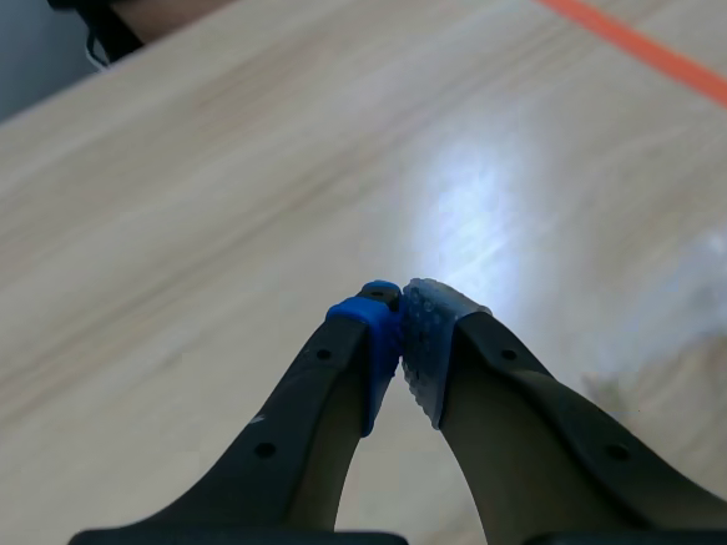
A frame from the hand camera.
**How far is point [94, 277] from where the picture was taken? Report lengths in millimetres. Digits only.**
287

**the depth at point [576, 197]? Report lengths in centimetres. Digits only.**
27.2

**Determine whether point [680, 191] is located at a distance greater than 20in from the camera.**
no

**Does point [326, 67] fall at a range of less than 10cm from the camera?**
no

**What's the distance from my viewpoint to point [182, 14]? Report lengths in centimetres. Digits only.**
49.2

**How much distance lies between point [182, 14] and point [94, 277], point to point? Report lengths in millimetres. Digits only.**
333

